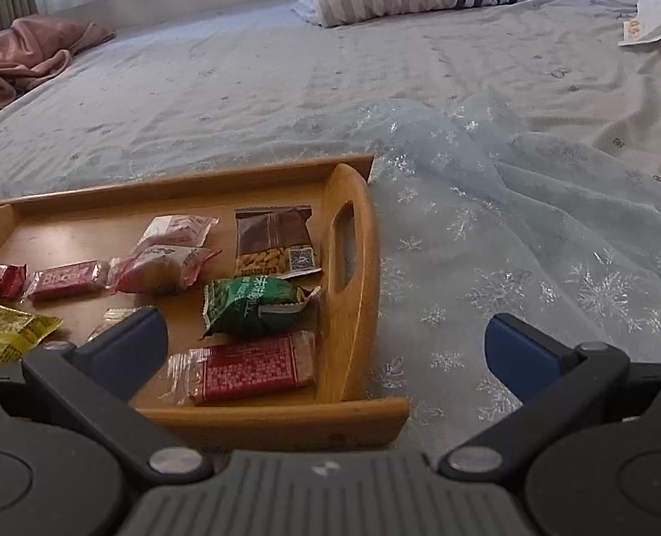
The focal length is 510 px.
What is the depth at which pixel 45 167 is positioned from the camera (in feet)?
1.823

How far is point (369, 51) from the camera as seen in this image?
2.634 feet

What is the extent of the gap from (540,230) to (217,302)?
0.660 feet

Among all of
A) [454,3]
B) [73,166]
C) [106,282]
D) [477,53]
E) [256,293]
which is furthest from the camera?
[454,3]

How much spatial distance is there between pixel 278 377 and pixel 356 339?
43mm

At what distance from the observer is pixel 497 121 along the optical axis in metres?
0.390

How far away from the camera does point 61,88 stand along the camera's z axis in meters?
0.953

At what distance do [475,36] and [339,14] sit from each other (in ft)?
1.099

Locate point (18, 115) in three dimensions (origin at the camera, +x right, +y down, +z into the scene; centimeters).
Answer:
(-60.1, -27.1, 82.4)

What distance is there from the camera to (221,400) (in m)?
0.243

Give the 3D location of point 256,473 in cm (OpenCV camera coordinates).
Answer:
(-0.9, 2.5, 5.9)

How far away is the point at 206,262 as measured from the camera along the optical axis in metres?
0.335

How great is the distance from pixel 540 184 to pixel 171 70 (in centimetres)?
76.6

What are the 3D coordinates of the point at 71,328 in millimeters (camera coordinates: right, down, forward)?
(-165, 43, 301)

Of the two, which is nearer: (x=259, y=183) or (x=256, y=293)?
(x=256, y=293)

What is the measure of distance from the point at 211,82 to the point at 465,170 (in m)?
0.532

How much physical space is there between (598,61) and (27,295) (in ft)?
2.471

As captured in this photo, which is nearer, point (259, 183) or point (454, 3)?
point (259, 183)

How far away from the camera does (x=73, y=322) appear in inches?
12.01

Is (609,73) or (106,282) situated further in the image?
(609,73)

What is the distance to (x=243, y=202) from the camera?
0.401m

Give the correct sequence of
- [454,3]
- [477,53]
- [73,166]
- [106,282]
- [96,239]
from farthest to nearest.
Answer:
[454,3], [477,53], [73,166], [96,239], [106,282]

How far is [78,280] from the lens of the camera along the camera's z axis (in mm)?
328
